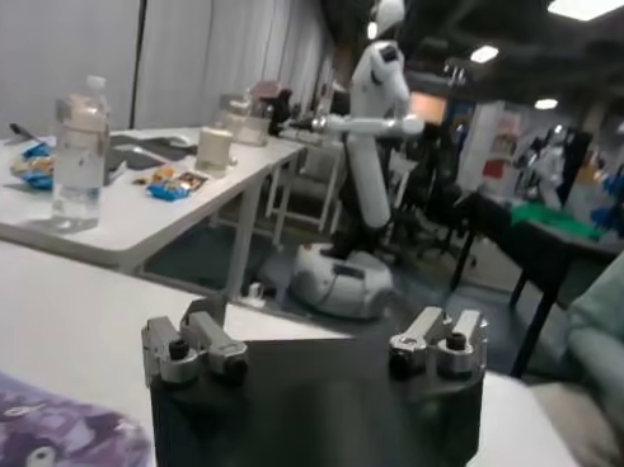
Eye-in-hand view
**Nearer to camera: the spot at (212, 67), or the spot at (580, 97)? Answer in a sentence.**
Between the spot at (580, 97) and the spot at (212, 67), the nearer to the camera turns out to be the spot at (212, 67).

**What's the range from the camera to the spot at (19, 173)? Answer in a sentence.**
From where the picture was taken, the spot at (19, 173) is about 87 centimetres away.

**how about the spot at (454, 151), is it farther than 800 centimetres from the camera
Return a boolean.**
False

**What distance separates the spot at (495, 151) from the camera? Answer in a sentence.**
The spot at (495, 151) is at a depth of 489 centimetres.

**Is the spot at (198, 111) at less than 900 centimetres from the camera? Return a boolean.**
True

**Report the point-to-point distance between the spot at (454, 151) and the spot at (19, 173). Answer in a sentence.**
The direct distance between the spot at (454, 151) and the spot at (19, 173) works out to 356 centimetres.

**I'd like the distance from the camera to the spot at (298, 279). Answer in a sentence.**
The distance between the lens and the spot at (298, 279) is 231 centimetres.

